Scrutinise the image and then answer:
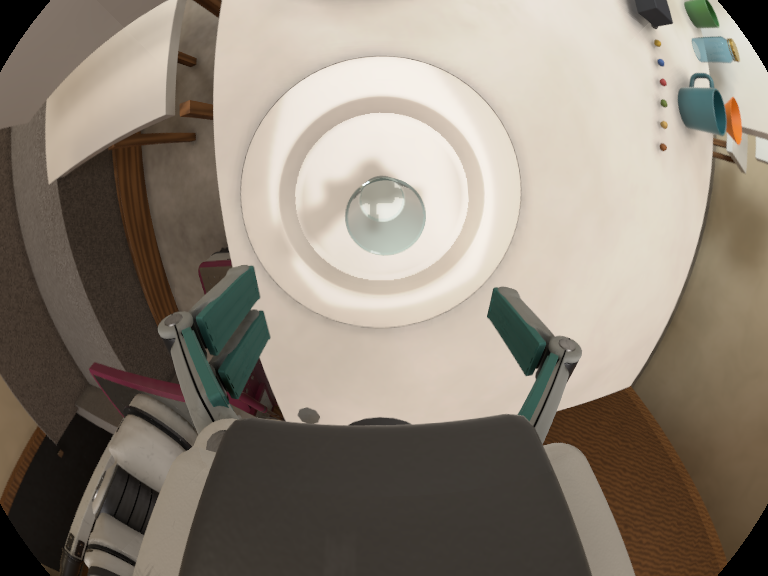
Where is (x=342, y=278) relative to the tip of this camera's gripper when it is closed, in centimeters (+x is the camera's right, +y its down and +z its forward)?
(-4.5, -1.9, 17.5)

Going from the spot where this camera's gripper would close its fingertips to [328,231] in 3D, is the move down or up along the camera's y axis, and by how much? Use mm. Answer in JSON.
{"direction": "up", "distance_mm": 70}

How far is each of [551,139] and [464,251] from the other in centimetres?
18.3

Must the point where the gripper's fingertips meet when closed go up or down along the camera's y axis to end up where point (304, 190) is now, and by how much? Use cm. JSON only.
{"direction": "up", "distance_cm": 11.2}

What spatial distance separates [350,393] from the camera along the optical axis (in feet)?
1.374

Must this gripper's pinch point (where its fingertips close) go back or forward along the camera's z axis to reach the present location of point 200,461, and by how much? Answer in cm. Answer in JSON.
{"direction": "back", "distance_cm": 10.1}

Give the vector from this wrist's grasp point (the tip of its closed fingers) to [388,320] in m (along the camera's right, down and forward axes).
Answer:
(0.010, 0.033, 0.196)

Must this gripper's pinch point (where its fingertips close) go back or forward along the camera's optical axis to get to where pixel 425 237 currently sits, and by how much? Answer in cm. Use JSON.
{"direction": "forward", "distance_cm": 16.0}

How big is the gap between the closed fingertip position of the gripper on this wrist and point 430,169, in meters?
0.188

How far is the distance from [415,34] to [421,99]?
8.5 centimetres

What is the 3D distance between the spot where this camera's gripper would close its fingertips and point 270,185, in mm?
198

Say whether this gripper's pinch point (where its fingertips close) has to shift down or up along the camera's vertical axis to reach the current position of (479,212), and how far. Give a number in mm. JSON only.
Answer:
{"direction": "up", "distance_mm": 91}

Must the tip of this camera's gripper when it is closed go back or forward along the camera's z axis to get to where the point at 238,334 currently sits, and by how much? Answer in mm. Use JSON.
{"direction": "back", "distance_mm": 22}

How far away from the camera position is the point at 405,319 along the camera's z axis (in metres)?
0.329

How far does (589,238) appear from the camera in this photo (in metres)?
0.301

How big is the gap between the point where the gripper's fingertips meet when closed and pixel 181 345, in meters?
0.091

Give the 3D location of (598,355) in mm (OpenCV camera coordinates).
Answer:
(458, 144, 424)

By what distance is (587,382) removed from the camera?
46.7 cm

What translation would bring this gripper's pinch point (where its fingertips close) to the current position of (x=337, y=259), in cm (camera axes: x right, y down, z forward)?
(-5.0, -4.1, 16.8)

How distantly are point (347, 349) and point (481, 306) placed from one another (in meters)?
0.198
